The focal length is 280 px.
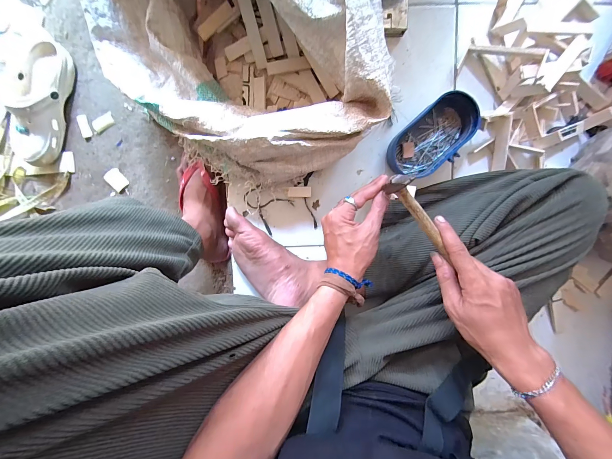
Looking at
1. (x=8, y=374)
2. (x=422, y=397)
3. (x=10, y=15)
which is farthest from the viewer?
(x=10, y=15)

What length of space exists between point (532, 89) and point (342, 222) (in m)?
0.375

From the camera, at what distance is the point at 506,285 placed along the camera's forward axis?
314 mm

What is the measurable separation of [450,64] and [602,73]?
0.245 m

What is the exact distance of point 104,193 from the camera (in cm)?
61.2

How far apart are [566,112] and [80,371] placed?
28.30 inches

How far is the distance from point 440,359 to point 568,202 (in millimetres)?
265

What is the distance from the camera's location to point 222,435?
24.5 centimetres

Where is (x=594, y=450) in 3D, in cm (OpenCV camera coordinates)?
(27.2, 20.8, 26.3)

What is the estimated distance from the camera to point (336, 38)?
1.082ft

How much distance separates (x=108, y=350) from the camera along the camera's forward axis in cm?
17.9

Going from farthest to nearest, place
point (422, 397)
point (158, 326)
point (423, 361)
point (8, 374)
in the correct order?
point (423, 361), point (422, 397), point (158, 326), point (8, 374)

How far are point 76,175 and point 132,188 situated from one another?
0.136 m

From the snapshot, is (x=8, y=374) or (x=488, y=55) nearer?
(x=8, y=374)

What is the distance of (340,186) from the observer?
19.47 inches

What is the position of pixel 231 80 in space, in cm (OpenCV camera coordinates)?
(-12.4, -24.5, 46.2)

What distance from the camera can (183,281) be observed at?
633 millimetres

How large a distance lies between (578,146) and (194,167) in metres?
0.696

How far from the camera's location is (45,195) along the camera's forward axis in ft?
1.970

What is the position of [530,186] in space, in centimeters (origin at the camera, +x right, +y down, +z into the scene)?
(30.5, -5.8, 37.9)

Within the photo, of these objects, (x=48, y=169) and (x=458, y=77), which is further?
(x=48, y=169)

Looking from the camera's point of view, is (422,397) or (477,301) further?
(422,397)

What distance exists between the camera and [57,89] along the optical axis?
1.813ft
